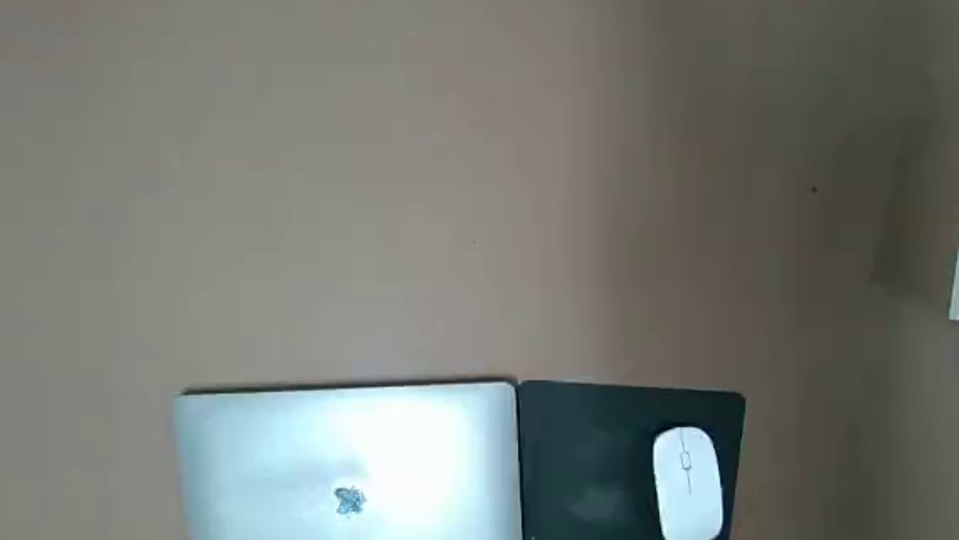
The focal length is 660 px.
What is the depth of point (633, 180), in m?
0.56
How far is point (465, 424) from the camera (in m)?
0.58
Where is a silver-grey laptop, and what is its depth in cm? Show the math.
Position in the image: (394, 480)
Opposite edges: (185, 505), (518, 492)
Size in the image = sqrt((518 - 185)^2 + (505 - 492)^2) = 333 px
True size ≈ 30.4 cm
Depth = focal length * true size / size in the image = 660 * 30.4 / 333 = 60.3 cm
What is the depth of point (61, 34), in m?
0.54
